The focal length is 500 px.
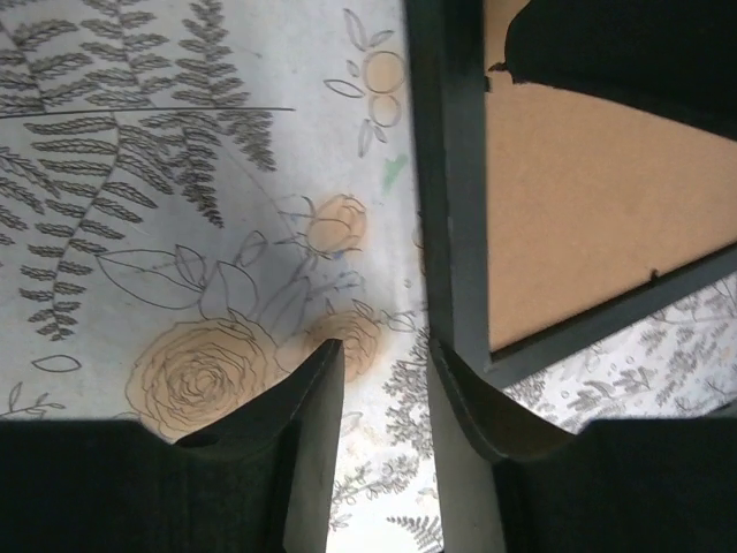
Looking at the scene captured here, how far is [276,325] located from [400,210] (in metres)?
0.05

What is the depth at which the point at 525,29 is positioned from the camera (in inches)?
4.36

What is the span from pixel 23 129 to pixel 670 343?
29.3cm

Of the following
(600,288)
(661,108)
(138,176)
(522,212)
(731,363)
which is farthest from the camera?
(731,363)

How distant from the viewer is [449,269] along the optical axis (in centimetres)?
15.3

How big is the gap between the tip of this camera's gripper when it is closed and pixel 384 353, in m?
0.02

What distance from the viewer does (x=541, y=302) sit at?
18.3 centimetres

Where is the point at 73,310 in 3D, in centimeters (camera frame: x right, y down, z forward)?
(-6.9, 0.8, 11.8)

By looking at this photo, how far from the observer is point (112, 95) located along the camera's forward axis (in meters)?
0.11

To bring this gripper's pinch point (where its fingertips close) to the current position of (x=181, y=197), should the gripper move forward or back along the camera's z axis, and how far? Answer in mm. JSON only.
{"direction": "back", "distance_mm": 27}

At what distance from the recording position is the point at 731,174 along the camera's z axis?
0.22 metres

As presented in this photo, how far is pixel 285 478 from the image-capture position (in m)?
0.07

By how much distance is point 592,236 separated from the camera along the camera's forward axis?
0.19m

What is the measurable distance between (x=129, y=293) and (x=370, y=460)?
103 mm

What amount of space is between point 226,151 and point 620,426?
112mm

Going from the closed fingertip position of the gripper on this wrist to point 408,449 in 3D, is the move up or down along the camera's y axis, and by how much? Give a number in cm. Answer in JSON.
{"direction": "down", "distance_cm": 4.6}

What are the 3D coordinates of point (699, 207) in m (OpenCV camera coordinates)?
(0.150, -0.031, 0.216)

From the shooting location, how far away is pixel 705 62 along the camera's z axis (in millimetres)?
86

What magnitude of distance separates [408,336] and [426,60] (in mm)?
87

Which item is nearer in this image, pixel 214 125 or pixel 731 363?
pixel 214 125

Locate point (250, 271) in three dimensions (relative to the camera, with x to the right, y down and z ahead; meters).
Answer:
(-0.032, -0.001, 0.136)

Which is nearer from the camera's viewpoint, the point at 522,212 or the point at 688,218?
the point at 522,212

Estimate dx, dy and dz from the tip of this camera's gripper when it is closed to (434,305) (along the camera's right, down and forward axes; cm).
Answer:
(1.7, -1.0, 1.7)

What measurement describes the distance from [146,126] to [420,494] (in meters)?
0.17

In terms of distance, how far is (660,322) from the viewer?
9.81 inches

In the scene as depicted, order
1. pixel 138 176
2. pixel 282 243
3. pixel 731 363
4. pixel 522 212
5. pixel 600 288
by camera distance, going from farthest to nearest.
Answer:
pixel 731 363 → pixel 600 288 → pixel 522 212 → pixel 282 243 → pixel 138 176

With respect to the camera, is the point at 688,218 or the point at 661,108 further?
the point at 688,218
